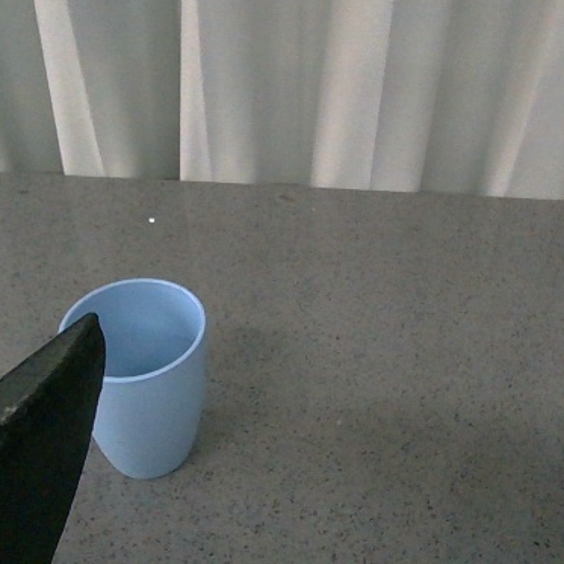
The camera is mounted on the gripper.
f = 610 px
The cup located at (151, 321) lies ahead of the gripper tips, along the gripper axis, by 0.215 metres.
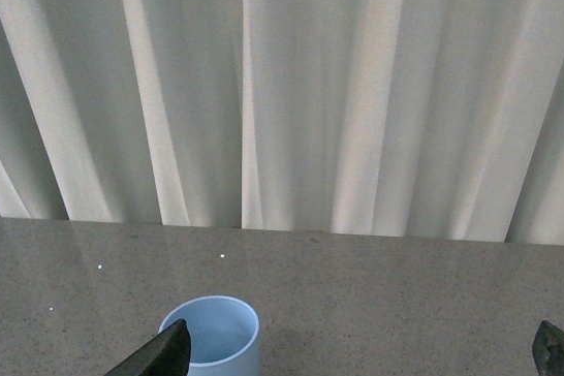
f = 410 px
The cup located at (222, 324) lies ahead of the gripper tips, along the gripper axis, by 0.215 metres.
